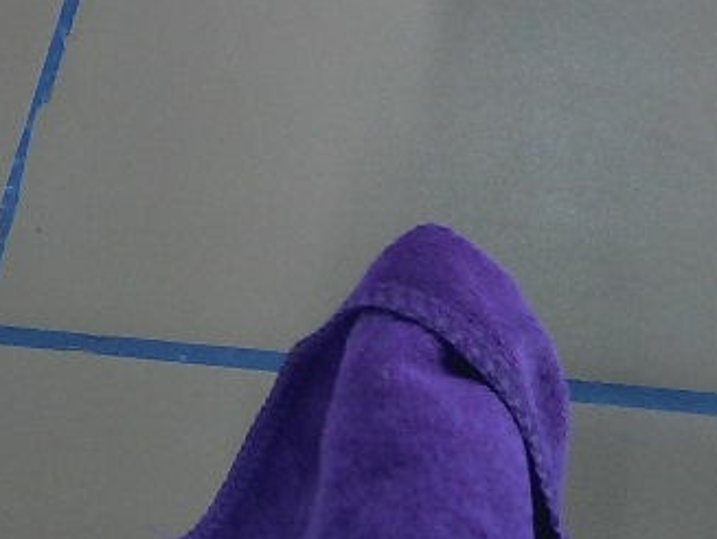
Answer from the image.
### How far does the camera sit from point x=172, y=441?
~47.4 cm

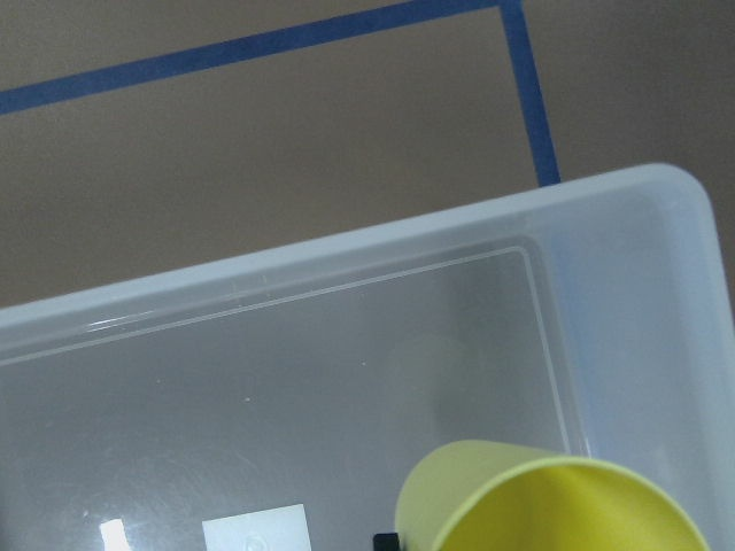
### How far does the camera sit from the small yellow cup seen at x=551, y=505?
~20.3 cm

